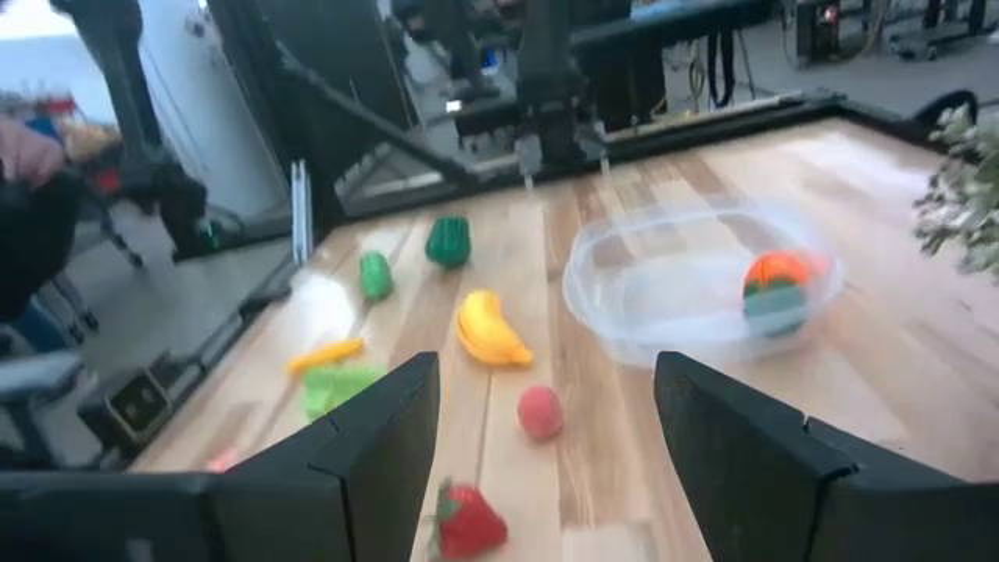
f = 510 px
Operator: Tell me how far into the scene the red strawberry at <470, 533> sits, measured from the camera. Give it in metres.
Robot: 0.238 metres
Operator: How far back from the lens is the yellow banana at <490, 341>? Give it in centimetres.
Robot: 36.6 centimetres
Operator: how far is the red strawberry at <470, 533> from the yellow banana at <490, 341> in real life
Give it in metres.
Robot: 0.149 metres
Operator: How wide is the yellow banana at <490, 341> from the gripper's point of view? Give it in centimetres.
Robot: 3.6 centimetres
